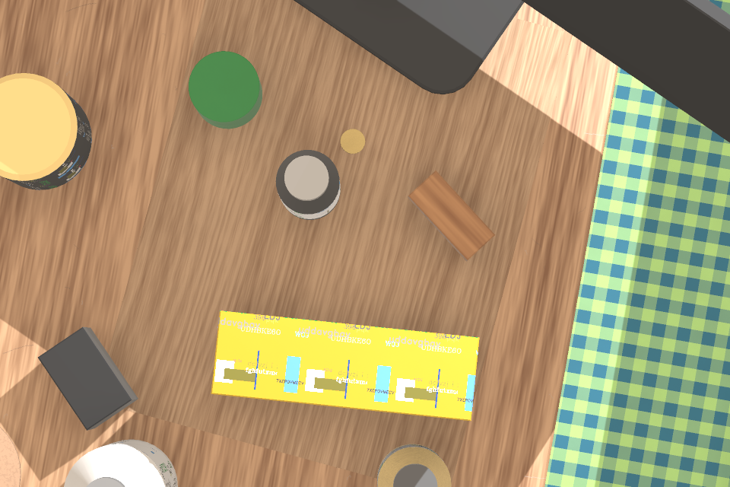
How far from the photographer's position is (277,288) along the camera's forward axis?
197.7 cm

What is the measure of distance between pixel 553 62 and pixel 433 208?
0.459 feet

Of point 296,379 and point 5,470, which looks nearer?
point 296,379

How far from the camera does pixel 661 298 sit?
285.8cm

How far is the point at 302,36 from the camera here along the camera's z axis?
6.510 feet

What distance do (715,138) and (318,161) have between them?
43.00 inches

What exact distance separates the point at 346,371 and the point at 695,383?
1147 millimetres

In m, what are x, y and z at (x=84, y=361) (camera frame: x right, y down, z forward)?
(-0.196, 0.083, 1.916)

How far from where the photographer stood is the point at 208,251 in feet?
6.49

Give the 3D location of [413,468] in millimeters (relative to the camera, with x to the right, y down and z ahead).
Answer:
(33, 153, 1862)

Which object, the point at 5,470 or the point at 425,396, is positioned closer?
the point at 425,396

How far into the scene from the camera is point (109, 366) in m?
1.92

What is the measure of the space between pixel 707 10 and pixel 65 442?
2.165 ft

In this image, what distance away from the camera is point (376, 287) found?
6.486ft

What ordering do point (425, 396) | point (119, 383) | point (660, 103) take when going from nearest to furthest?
point (425, 396)
point (119, 383)
point (660, 103)

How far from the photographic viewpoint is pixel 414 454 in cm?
188.8

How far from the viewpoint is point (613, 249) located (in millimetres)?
2860
